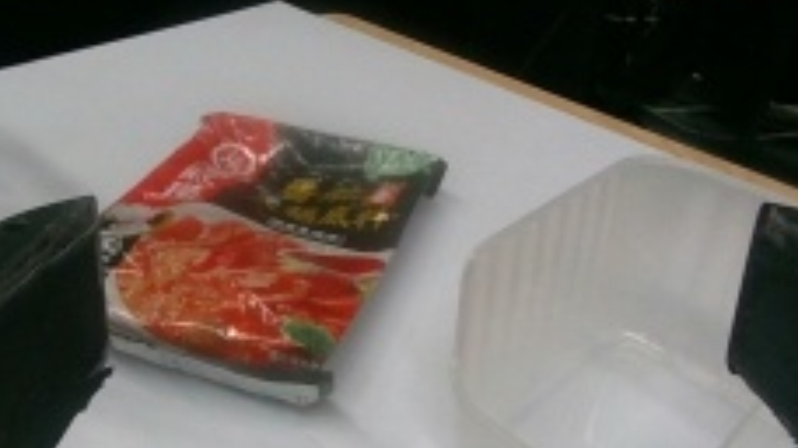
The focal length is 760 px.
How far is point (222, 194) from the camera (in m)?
0.400
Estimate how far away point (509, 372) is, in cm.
30.3
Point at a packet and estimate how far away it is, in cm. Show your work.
Position in the image: (271, 253)
Edges: (115, 206), (377, 283)
Size in the image = √((377 - 115)² + (283 - 206)²) = 273 px
True size ≈ 13.5 cm
Depth = focal length × true size / size in the image = 760 × 13.5 / 273 = 37.6 cm
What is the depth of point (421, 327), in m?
0.362
